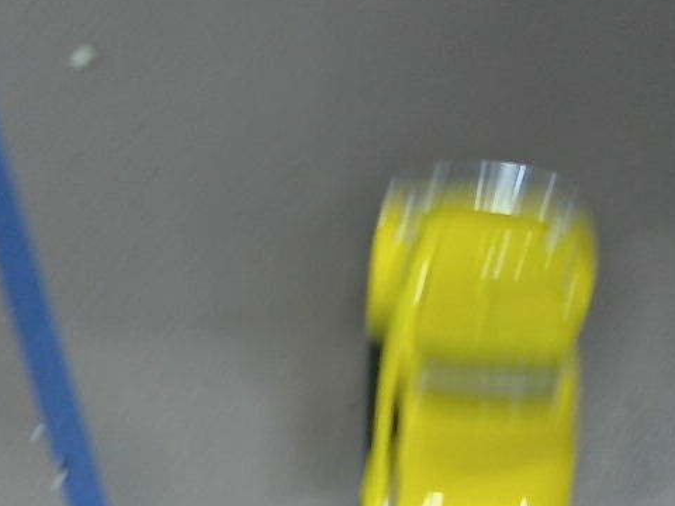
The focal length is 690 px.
Looking at this photo, what's the depth of the surface at 394,166?
16.9 centimeters

Report the depth value at the surface at 31,319.
18.9 centimeters

Please tell me whether the surface at 262,475 or the surface at 647,61 is farther from the camera.
The surface at 262,475

what's the real distance the surface at 31,319 to the surface at 394,166
10.2 centimeters

Does the surface at 20,322 or the surface at 596,78 sit farther from the camera?
The surface at 20,322

From the camera, how far is the surface at 144,367?
18.5 centimeters

distance from the surface at 262,475 to the surface at 144,367?
4.2 centimeters

